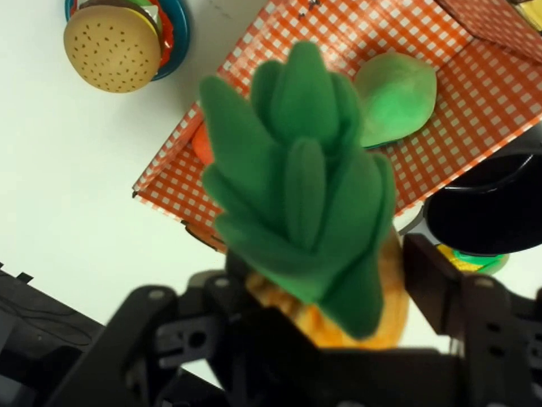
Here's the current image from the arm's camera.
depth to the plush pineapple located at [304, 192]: 0.135 metres.
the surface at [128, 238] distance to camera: 0.517 metres.
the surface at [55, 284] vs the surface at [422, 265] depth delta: 0.446 metres.
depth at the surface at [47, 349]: 1.751 metres.
